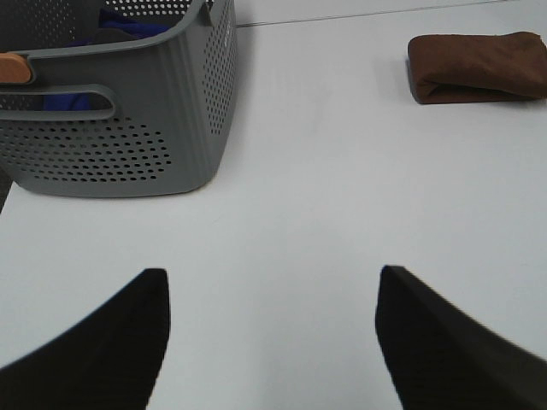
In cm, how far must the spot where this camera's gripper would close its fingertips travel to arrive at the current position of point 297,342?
25.5

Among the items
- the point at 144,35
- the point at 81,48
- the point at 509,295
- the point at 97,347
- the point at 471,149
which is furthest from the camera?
the point at 144,35

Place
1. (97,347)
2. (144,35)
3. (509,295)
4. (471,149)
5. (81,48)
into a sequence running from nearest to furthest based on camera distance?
1. (97,347)
2. (81,48)
3. (509,295)
4. (471,149)
5. (144,35)

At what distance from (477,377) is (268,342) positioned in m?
0.31

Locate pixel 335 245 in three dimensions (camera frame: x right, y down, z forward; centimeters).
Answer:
(6.2, 5.8, 41.3)

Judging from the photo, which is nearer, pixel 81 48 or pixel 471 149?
pixel 81 48

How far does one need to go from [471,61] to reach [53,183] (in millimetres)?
500

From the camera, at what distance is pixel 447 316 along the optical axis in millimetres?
90

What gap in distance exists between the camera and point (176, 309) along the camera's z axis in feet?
1.24

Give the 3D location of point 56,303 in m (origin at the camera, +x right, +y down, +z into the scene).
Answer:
(-0.196, 0.107, 0.388)

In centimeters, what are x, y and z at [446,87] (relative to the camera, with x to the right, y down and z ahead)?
(22.6, -12.8, 55.0)

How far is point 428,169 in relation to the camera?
1.550ft

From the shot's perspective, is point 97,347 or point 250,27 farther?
point 250,27

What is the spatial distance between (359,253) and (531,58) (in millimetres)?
343

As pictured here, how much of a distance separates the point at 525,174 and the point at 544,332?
180 millimetres

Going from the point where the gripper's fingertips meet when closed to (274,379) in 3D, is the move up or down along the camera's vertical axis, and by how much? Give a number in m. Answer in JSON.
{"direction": "down", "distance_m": 0.122}

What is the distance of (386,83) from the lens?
1.892ft

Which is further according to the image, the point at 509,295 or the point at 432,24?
the point at 432,24

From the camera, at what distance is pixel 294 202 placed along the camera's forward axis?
450 mm

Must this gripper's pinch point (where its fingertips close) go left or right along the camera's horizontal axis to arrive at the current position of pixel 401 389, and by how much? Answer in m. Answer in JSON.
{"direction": "right", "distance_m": 0.032}

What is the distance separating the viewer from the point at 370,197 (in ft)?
1.48

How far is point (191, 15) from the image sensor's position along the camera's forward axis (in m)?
0.34

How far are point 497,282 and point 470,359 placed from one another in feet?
1.17

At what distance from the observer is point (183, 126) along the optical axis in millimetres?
389

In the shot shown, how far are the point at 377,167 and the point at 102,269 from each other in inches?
12.13

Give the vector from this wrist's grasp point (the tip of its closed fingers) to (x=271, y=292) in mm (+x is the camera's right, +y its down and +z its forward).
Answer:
(-1, 65, 264)

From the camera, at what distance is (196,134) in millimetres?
406
